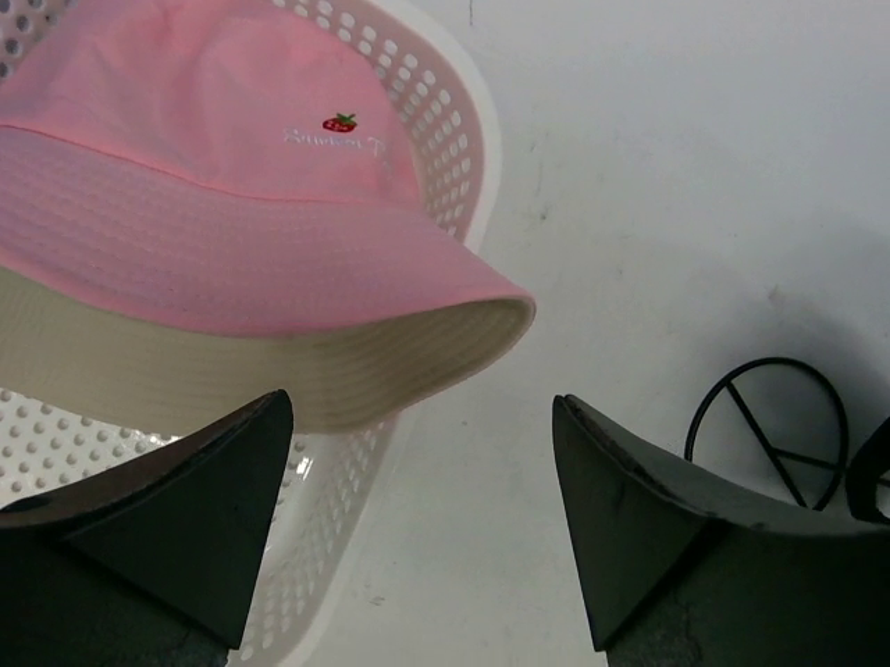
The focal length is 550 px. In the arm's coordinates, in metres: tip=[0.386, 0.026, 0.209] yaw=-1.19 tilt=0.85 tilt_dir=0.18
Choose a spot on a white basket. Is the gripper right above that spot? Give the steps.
White basket: at (50, 448)
Going straight down, the gripper lands at: (379, 359)
Gap right in the picture ≈ -0.179 m
Gap up in the picture ≈ -0.055 m
Picture right, in the arm's axes = (cos(yaw), sin(yaw)) = (cos(-1.19), sin(-1.19)) = (0.372, -0.928)
Picture up, in the arm's axes = (-sin(yaw), cos(yaw)) = (0.928, 0.372)
Move = gap right * picture right + gap up * picture up = -0.179 * (0.372, -0.928) + (-0.055) * (0.928, 0.372) = (-0.118, 0.146) m
Target = tip + move = (0.386, 0.026) + (-0.118, 0.146) = (0.268, 0.172) m
Distance to move = sqrt((-0.118)^2 + 0.146^2) = 0.188 m
Lined up (within 0.02 m)? 0.188 >= 0.02, so no
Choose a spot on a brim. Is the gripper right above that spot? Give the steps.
Brim: at (164, 299)
Going straight down, the gripper lands at: (379, 359)
Gap right in the picture ≈ -0.070 m
Gap up in the picture ≈ 0.028 m
Picture right, in the arm's axes = (cos(yaw), sin(yaw)) = (cos(-1.19), sin(-1.19)) = (0.372, -0.928)
Picture up, in the arm's axes = (-sin(yaw), cos(yaw)) = (0.928, 0.372)
Move = gap right * picture right + gap up * picture up = -0.070 * (0.372, -0.928) + 0.028 * (0.928, 0.372) = (0.000, 0.075) m
Target = tip + move = (0.386, 0.026) + (0.000, 0.075) = (0.386, 0.101) m
Distance to move = sqrt(0.000^2 + 0.075^2) = 0.075 m
Lined up (within 0.02 m)? 0.075 >= 0.02, so no
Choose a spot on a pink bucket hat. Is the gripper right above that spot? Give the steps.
Pink bucket hat: at (220, 239)
Going straight down, the gripper lands at: (379, 359)
Gap right in the picture ≈ -0.059 m
Gap up in the picture ≈ 0.047 m
Picture right, in the arm's axes = (cos(yaw), sin(yaw)) = (cos(-1.19), sin(-1.19)) = (0.372, -0.928)
Picture up, in the arm's axes = (-sin(yaw), cos(yaw)) = (0.928, 0.372)
Move = gap right * picture right + gap up * picture up = -0.059 * (0.372, -0.928) + 0.047 * (0.928, 0.372) = (0.022, 0.072) m
Target = tip + move = (0.386, 0.026) + (0.022, 0.072) = (0.408, 0.098) m
Distance to move = sqrt(0.022^2 + 0.072^2) = 0.075 m
Lined up (within 0.02 m)? 0.075 >= 0.02, so no
